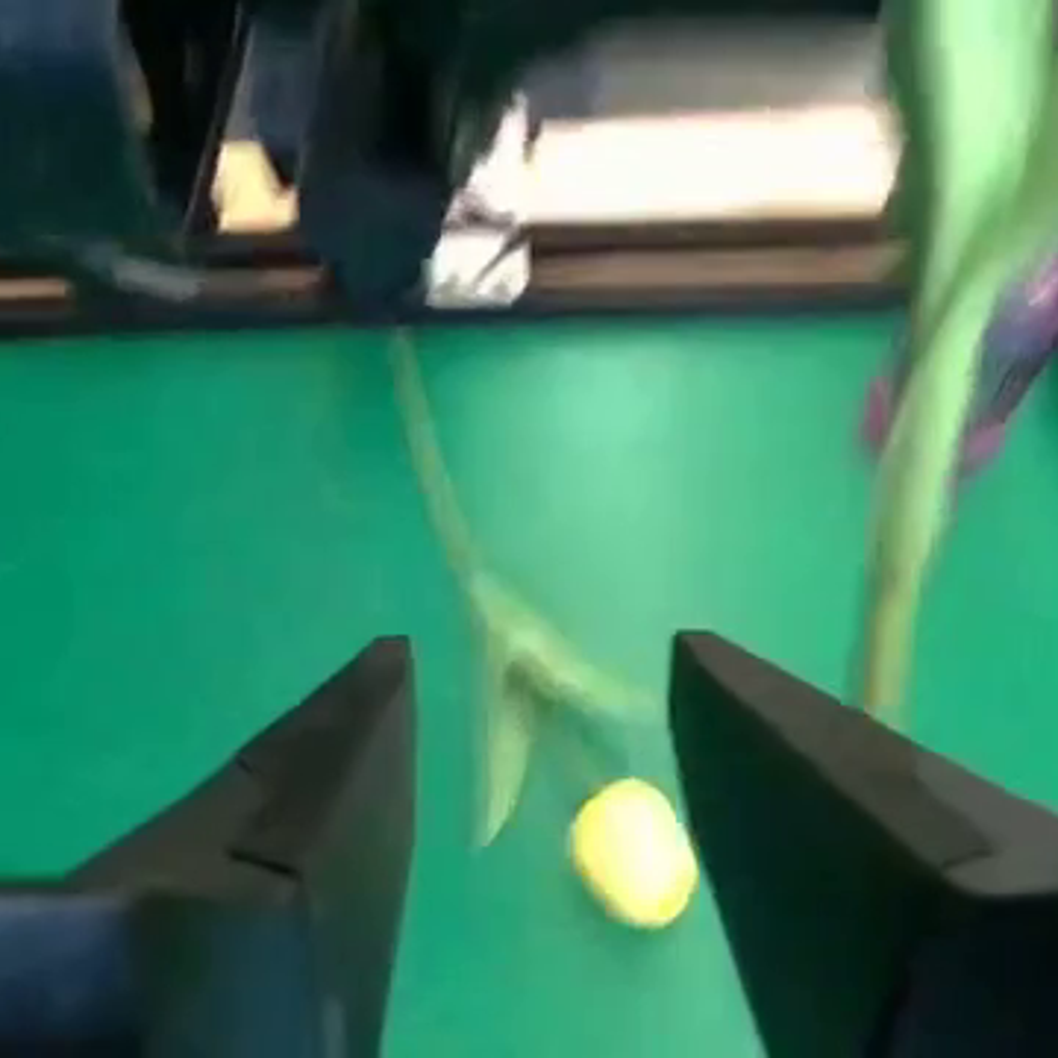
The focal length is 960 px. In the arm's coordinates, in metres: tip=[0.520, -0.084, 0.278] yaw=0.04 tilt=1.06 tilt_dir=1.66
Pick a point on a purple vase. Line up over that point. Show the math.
Purple vase: at (1033, 321)
Where the gripper would land: below the image
Error right in the image ≈ 0.220 m
Error up in the image ≈ 0.258 m
Image right, in the arm's axes = (cos(yaw), sin(yaw)) = (cos(0.04), sin(0.04)) = (0.999, 0.040)
Image up, in the arm's axes = (-sin(yaw), cos(yaw)) = (-0.040, 0.999)
Move = error right · image right + error up · image up = 0.220 · (0.999, 0.040) + 0.258 · (-0.040, 0.999) = (0.209, 0.267) m
New position = tip + move = (0.520, -0.084) + (0.209, 0.267) = (0.729, 0.183) m
Distance to move = √(0.209² + 0.267²) = 0.339 m
Lined up to begin with (within 0.02 m)? 0.339 ≥ 0.02, so no
